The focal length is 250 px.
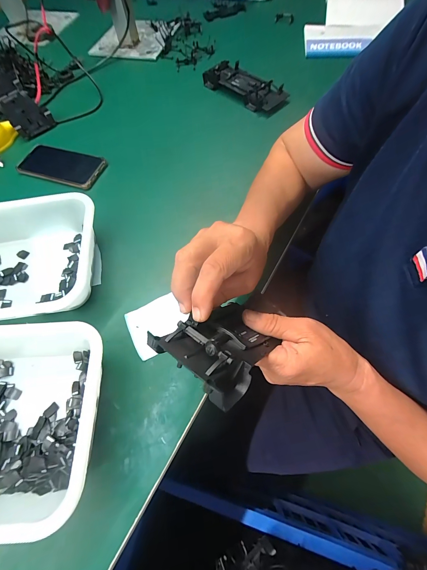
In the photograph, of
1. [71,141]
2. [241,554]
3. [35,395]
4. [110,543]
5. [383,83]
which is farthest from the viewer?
[71,141]

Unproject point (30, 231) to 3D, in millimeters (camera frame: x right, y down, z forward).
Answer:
(-296, -86, 409)

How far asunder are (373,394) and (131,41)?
924 mm

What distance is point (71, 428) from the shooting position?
0.927 feet

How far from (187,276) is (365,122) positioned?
224mm

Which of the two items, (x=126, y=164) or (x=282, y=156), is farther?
(x=126, y=164)

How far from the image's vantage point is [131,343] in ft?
1.11

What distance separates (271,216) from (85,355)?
28.8 cm

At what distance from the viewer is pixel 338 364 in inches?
8.72

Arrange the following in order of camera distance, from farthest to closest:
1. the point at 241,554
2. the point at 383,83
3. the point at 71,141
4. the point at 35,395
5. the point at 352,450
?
the point at 71,141
the point at 241,554
the point at 352,450
the point at 35,395
the point at 383,83

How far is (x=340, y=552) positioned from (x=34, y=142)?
1.00 m

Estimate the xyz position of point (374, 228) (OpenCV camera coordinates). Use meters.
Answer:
(0.159, -0.055, 0.249)

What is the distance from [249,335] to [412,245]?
15.9cm

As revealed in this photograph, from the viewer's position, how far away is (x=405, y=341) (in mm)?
239

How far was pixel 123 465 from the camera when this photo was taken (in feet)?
0.90

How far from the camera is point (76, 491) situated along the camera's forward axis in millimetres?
229

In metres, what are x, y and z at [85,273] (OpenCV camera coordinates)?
(-0.184, -0.016, 0.363)

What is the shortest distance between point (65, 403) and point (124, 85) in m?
0.71

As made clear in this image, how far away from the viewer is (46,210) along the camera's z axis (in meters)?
0.39

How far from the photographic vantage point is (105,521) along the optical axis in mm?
257

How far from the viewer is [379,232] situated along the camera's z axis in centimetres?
24.5

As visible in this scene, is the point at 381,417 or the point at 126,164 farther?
the point at 126,164

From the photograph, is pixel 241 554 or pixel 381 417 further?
pixel 241 554
